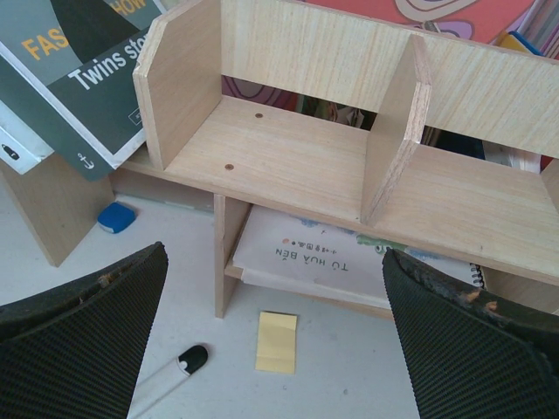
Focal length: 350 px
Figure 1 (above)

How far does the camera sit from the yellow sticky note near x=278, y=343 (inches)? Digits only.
18.1

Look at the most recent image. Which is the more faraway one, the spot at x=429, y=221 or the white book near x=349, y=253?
white book near x=349, y=253

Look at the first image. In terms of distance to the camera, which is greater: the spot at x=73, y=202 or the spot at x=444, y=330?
spot at x=73, y=202

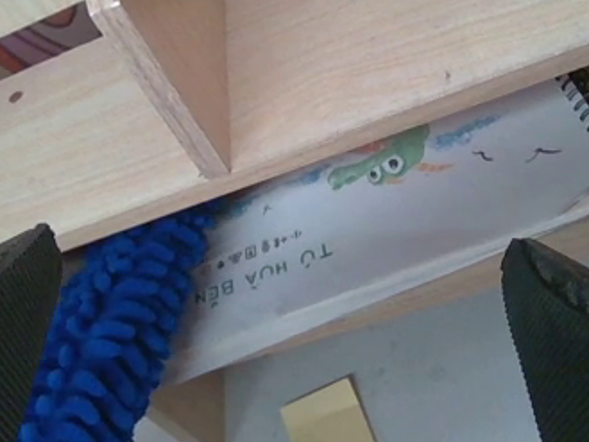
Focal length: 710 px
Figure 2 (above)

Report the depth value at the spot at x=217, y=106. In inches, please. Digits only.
11.6

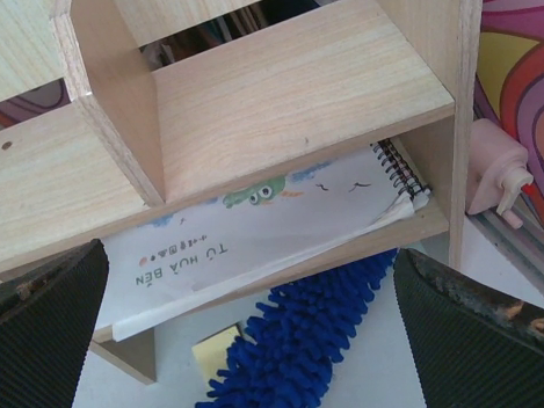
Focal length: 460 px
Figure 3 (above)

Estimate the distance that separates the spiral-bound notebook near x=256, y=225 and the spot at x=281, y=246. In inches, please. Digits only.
1.2

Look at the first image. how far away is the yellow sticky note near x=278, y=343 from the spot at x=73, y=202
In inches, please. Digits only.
13.8

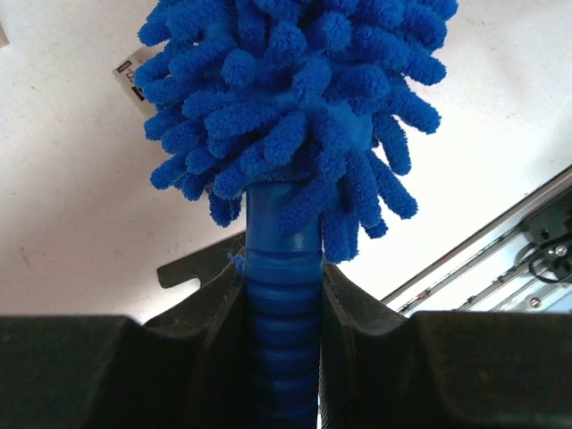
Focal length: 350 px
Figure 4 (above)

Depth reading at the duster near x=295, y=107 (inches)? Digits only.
3.8

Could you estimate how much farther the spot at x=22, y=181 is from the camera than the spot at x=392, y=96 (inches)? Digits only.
8.4

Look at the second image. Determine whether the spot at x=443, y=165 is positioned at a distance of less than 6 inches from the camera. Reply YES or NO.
NO

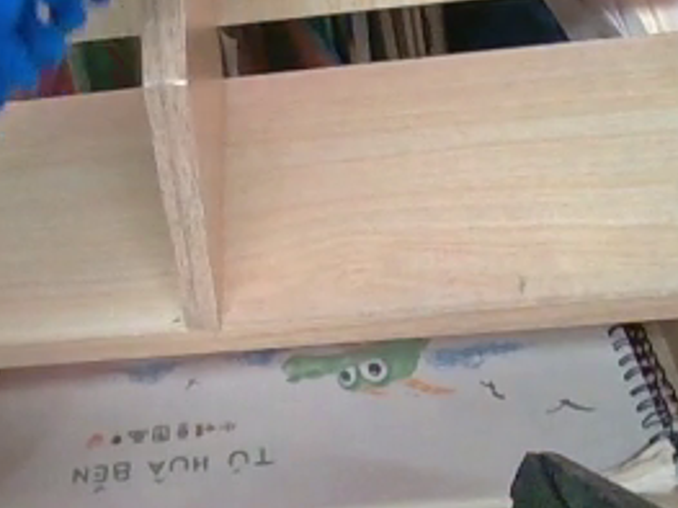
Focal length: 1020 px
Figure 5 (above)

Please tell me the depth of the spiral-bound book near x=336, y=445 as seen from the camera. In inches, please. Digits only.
16.4

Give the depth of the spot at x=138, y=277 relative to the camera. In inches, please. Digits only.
13.2

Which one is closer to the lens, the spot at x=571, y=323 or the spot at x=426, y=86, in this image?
spot at x=571, y=323

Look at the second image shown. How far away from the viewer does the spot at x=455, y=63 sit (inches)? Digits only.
10.7

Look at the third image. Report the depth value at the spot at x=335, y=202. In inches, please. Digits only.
14.8

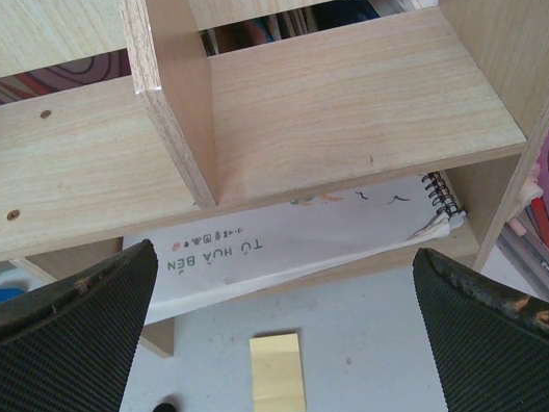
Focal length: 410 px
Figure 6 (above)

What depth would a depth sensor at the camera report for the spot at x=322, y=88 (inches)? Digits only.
11.1

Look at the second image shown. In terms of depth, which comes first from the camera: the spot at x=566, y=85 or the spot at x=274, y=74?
spot at x=274, y=74

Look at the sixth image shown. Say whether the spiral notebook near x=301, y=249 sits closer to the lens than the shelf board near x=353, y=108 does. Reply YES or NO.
NO

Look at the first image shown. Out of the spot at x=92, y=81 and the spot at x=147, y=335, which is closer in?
spot at x=147, y=335

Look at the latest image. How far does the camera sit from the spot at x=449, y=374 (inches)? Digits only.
4.6

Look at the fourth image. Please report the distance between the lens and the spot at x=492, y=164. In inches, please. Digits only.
12.6

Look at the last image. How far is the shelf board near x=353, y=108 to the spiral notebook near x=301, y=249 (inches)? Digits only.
5.1

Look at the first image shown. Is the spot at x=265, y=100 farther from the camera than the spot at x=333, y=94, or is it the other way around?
spot at x=265, y=100

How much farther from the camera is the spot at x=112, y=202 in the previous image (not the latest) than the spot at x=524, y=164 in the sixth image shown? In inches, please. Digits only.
5.0

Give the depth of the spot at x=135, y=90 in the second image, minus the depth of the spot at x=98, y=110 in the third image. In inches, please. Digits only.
5.3

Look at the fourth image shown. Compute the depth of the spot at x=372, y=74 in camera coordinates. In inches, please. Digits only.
3.5

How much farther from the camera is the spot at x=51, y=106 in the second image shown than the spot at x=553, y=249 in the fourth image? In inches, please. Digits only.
2.6

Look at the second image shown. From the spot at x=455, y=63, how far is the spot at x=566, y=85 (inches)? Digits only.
5.5

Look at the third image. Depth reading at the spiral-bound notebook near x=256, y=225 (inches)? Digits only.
15.2

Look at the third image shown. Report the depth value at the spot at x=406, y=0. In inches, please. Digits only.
11.1

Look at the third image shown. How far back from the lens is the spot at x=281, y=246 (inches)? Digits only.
14.5

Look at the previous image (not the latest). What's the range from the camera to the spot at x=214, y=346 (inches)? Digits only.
12.6

